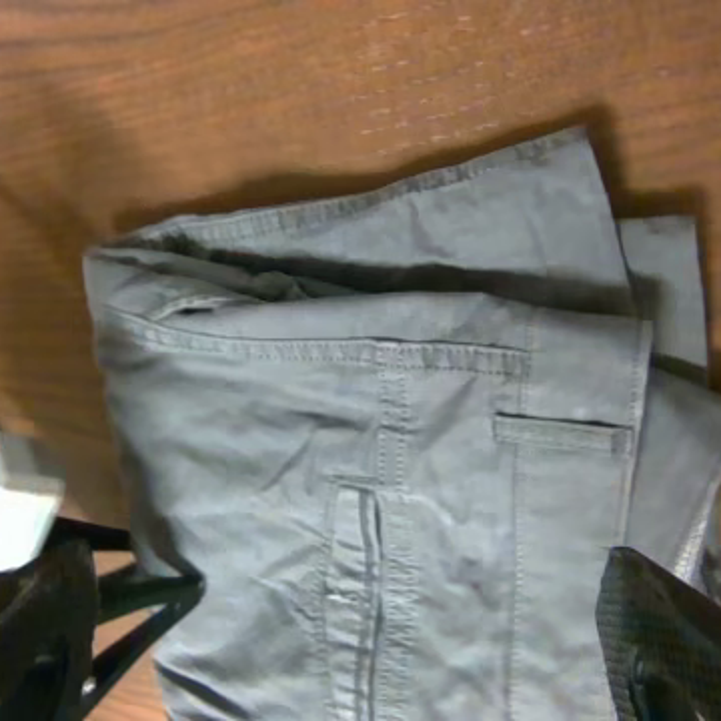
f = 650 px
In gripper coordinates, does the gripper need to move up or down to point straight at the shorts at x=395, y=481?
Move down.
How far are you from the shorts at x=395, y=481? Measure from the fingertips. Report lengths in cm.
That's about 17.7 cm.
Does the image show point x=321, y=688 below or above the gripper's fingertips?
In the image, point x=321, y=688 is below the gripper's fingertips.
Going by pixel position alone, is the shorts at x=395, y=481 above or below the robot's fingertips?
The shorts at x=395, y=481 appears above the robot's fingertips in the frame.
